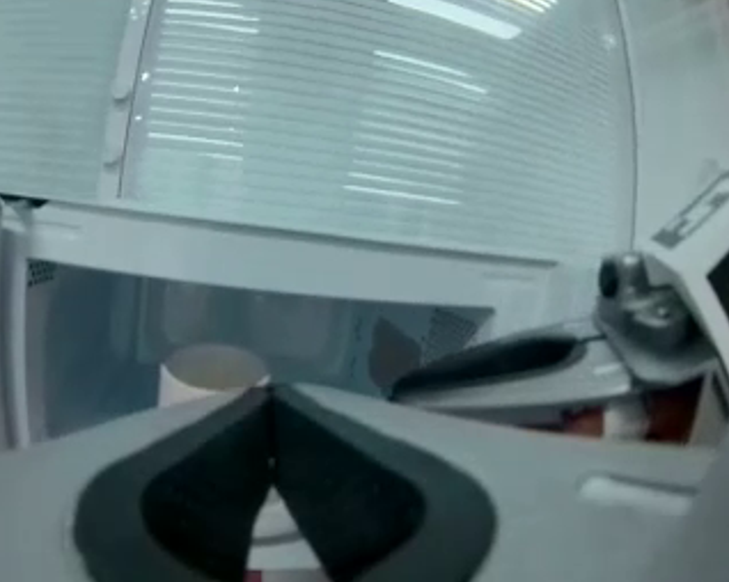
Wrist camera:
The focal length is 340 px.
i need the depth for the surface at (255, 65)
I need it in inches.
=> 18.0
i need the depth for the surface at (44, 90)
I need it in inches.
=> 12.8
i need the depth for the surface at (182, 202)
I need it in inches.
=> 18.1
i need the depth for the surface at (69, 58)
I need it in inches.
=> 12.9
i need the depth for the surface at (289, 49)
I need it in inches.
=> 18.6
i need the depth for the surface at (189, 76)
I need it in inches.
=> 16.6
